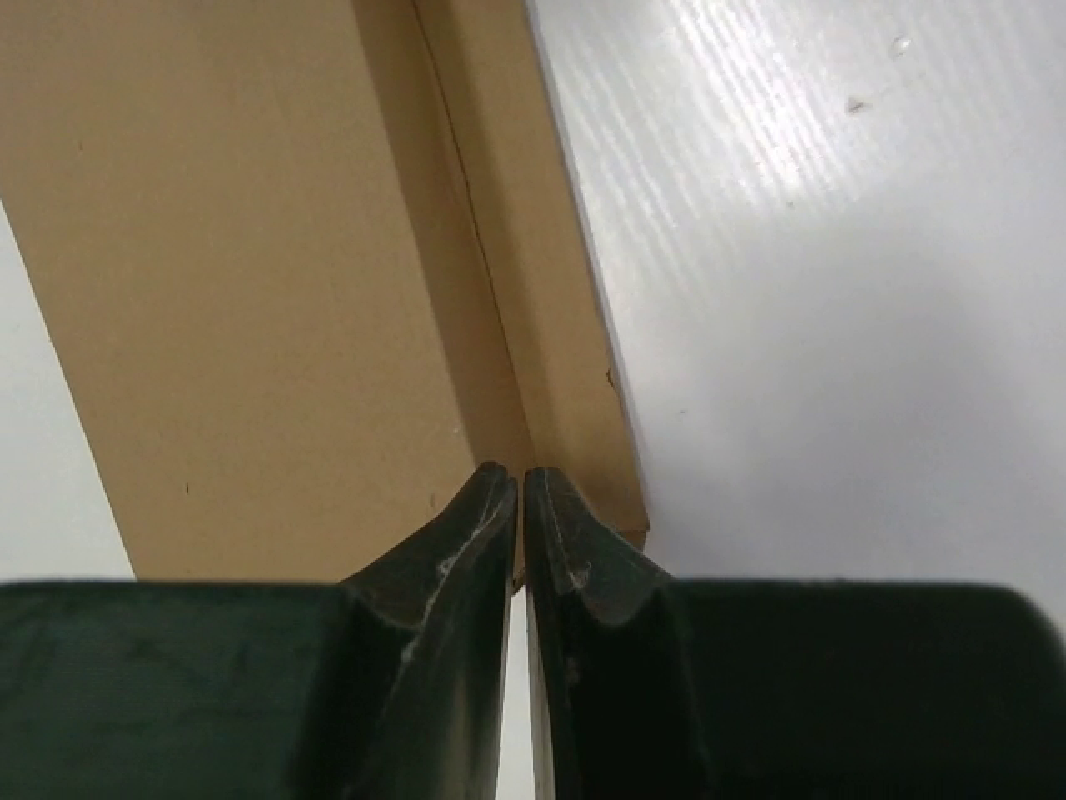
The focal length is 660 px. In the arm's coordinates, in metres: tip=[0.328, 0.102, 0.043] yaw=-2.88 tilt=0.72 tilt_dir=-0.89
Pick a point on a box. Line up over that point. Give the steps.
Box: at (293, 220)
Where the gripper would land: (552, 445)
Error right in the image ≈ -0.059 m
Error up in the image ≈ 0.057 m
Image right, in the arm's axes = (cos(yaw), sin(yaw)) = (cos(-2.88), sin(-2.88)) = (-0.966, -0.259)
Image up, in the arm's axes = (-sin(yaw), cos(yaw)) = (0.259, -0.966)
Move = error right × image right + error up × image up = -0.059 × (-0.966, -0.259) + 0.057 × (0.259, -0.966) = (0.072, -0.040) m
New position = tip + move = (0.328, 0.102) + (0.072, -0.040) = (0.400, 0.062) m
Length of the move = √(0.072² + (-0.040)²) = 0.082 m
Already lined up (within 0.02 m)? 0.082 ≥ 0.02, so no
